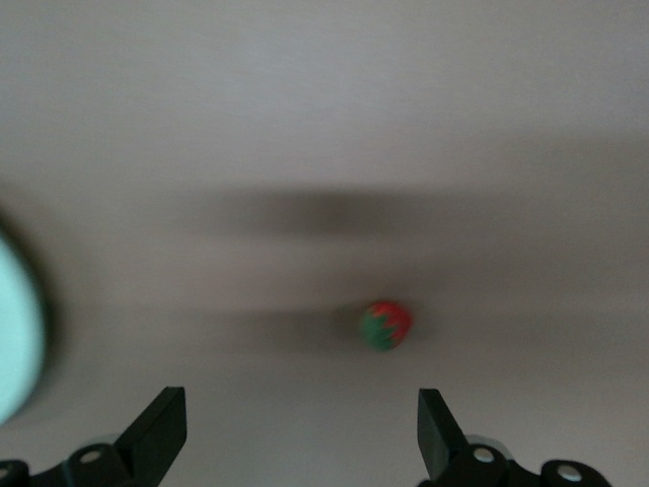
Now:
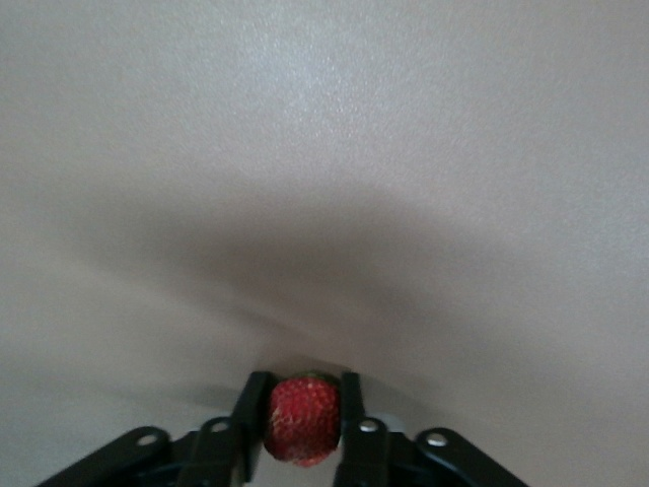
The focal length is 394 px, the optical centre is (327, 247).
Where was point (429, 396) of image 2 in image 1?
[485, 328]
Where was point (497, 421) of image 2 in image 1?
[529, 328]
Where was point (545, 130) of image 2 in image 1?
[492, 175]
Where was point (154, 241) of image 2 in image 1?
[318, 304]
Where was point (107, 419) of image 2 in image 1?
[324, 399]
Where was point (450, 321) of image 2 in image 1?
[481, 286]
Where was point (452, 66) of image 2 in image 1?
[433, 165]
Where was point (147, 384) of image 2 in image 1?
[338, 374]
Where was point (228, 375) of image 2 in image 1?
[377, 356]
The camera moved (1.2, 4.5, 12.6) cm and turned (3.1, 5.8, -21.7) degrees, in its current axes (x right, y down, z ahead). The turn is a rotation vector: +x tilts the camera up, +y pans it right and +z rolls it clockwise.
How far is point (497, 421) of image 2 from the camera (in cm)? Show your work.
Match in image 1: (529, 328)
Lens distortion: small
Corrected for the turn = (529, 328) rotated by (-3.1, -5.8, 21.7) degrees = (438, 407)
Disparity in x = 438 - 497 = -59 px
Pixels from centre = 438 - 327 = 111 px
Depth = (focal length * move right - pixels from centre * move ahead) / disparity = (394 * 1.2 - 111 * 12.6) / (-59) = (472.8 - 1398.6) / (-59) = -925.8 / (-59) = 15.7 cm
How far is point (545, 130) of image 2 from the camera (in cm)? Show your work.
Match in image 1: (492, 175)
Lens distortion: small
Corrected for the turn = (492, 175) rotated by (-3.1, -5.8, 21.7) degrees = (457, 255)
Disparity in y = 255 - 130 = 125 px
Pixels from centre = 255 - 247 = 8 px
Depth = (focal length * move down - pixels from centre * move ahead) / disparity = (394 * 4.5 - 8 * 12.6) / 125 = (1773 - 100.8) / 125 = 1672.2 / 125 = 13.4 cm
